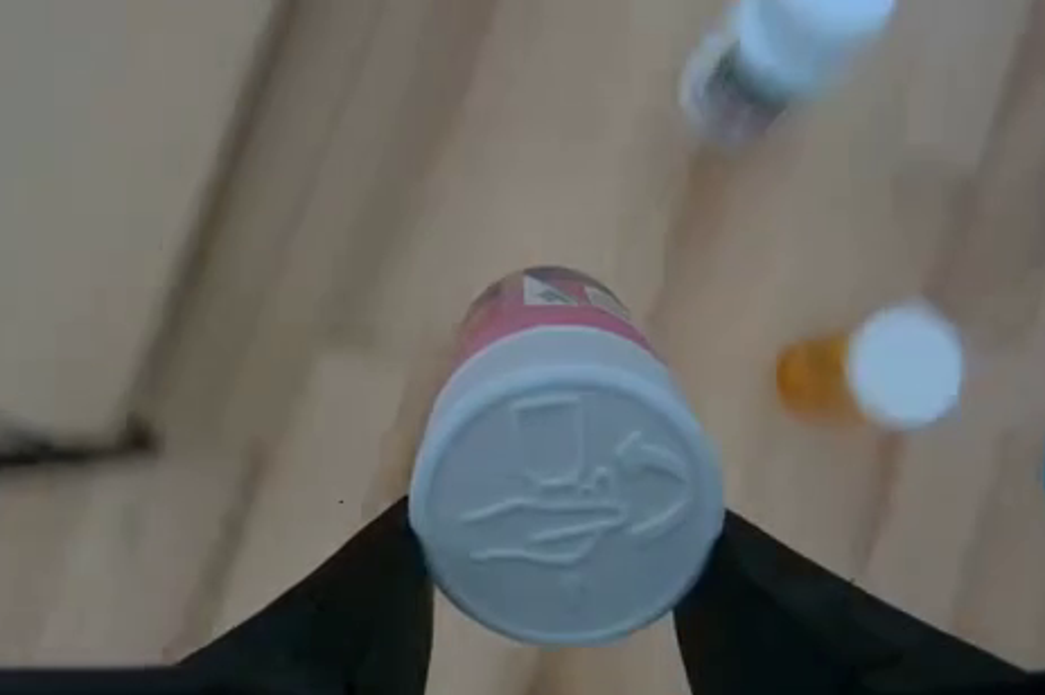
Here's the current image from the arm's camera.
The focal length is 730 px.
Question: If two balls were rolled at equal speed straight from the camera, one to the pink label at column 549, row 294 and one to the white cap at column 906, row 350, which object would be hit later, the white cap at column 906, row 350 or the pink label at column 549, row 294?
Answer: The white cap.

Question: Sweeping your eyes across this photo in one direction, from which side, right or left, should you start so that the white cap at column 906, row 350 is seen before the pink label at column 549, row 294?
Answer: Right.

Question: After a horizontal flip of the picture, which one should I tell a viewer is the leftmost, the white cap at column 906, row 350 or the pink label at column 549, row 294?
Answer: The white cap.

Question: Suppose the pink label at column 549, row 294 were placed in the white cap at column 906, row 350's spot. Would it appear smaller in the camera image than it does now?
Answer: Yes.

